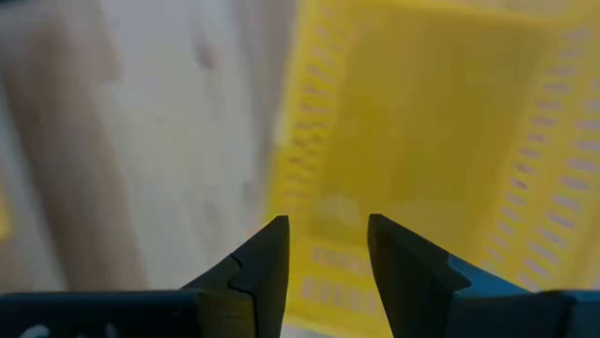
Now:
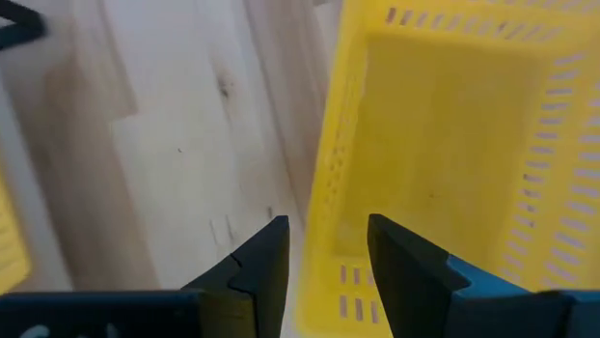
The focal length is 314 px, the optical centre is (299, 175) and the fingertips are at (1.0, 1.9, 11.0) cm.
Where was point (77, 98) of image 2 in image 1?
[63, 61]
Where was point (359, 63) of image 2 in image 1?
[341, 35]
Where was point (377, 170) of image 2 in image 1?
[356, 150]
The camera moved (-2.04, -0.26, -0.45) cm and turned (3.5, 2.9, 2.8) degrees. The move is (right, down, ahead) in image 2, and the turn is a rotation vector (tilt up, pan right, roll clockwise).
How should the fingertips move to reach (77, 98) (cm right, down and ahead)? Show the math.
Match in image 1: (63, 61)
Lens distortion: small
Corrected for the turn = (63, 61) rotated by (-3.5, -2.9, -2.8) degrees = (37, 90)
Disparity in x = 37 − 77 = -40 px
Pixels from centre = 37 − 299 = -262 px
Depth = (focal length × move right − pixels from centre × move ahead) / disparity = (314 × (-2.04) − (-262) × (-0.45)) / (-40) = (-640.56 − 117.9) / (-40) = -758.46 / (-40) = 19.0 cm
Right of the camera ≈ -13.6 cm
Down from the camera ≈ -4.7 cm
Offset = (right, down, depth) − fingertips = (-13.6, -4.7, 19.0) − (1.0, 1.9, 11.0) = (-14.6, -6.6, 8.0) cm
If I closed now, would that point be between the fingertips? no
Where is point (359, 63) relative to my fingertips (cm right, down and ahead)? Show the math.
Match in image 1: (341, 35)
Lens distortion: small
Corrected for the turn = (341, 35) rotated by (-3.5, -2.9, -2.8) degrees = (318, 57)
Disparity in x = 318 − 359 = -41 px
Pixels from centre = 318 − 299 = 19 px
Depth = (focal length × move right − pixels from centre × move ahead) / disparity = (314 × (-2.04) − 19 × (-0.45)) / (-41) = (-640.56 − (-8.55)) / (-41) = -632.01 / (-41) = 15.4 cm
Right of the camera = (x − centre x) × depth / focal length = (359 − 299) × 15.4 / 314 = 2.9 cm
Down from the camera = (y − centre y) × depth / focal length = (63 − 175) × 15.4 / 314 = -5.5 cm
Offset = (right, down, depth) − fingertips = (2.9, -5.5, 15.4) − (1.0, 1.9, 11.0) = (1.9, -7.4, 4.4) cm
If I closed now, would that point be between the fingertips? no
